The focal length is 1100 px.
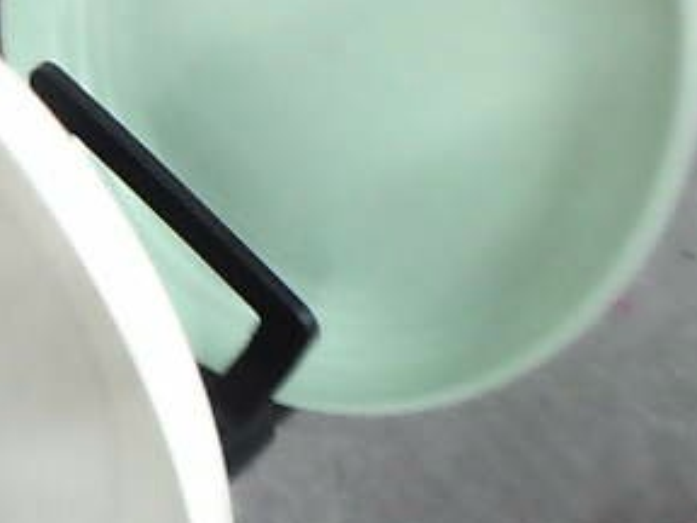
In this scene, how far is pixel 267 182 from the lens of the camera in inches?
13.39

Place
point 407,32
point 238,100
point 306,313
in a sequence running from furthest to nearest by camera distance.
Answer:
point 238,100, point 407,32, point 306,313

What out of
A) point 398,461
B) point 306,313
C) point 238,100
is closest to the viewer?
point 306,313

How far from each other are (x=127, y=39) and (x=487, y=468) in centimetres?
18.5

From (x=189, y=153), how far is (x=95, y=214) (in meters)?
0.205

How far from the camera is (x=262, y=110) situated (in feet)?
1.108

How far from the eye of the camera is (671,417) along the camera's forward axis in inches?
15.80

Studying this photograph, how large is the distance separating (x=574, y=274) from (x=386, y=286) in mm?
60

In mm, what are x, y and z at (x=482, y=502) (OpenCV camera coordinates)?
(45, 80, 369)

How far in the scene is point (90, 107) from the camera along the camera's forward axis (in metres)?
0.308

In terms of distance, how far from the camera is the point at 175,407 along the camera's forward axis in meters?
0.139

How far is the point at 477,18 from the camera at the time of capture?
30.6 cm

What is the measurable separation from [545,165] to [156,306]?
0.572 ft

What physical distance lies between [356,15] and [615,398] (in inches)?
6.69

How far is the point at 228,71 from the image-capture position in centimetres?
34.0

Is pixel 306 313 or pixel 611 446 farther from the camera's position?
pixel 611 446

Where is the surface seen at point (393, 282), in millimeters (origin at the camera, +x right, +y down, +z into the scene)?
(13, 6, 329)

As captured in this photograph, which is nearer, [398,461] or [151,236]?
[151,236]

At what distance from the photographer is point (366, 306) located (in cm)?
33.2

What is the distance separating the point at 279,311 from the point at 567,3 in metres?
0.109

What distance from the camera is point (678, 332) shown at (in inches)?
16.45

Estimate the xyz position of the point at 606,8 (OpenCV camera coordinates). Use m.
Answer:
(0.064, -0.063, 0.283)

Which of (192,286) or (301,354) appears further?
(192,286)
